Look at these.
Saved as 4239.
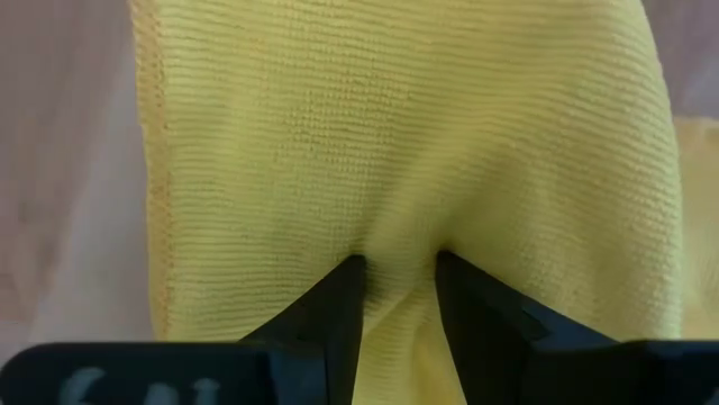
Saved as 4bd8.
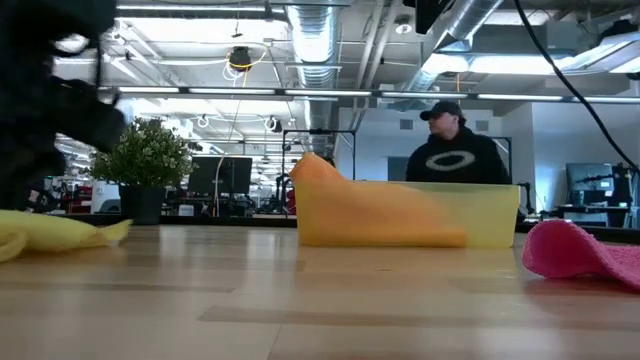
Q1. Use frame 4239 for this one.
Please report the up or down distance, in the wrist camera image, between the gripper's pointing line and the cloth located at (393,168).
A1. up: 3.1 cm

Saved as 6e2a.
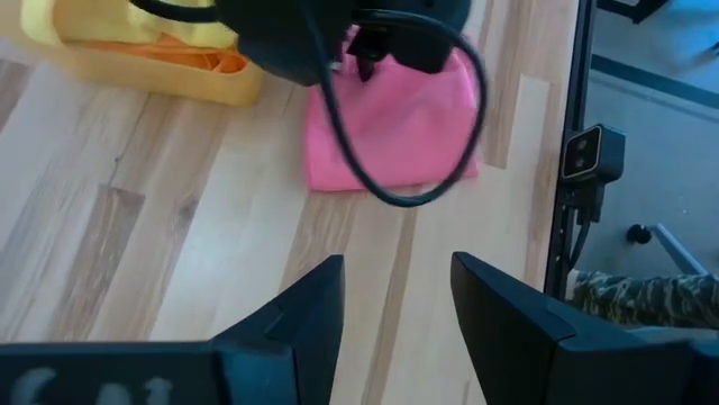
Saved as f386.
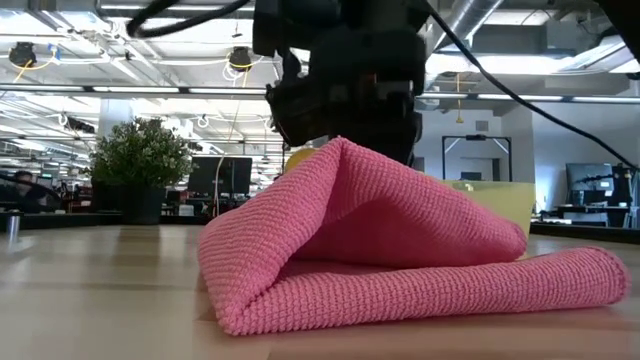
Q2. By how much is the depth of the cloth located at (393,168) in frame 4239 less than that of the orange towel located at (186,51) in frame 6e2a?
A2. 18.3 cm

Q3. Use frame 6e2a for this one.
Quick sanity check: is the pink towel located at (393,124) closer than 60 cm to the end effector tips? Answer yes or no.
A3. yes

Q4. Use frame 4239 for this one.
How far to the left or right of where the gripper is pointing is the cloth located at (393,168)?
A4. left: 0.2 cm

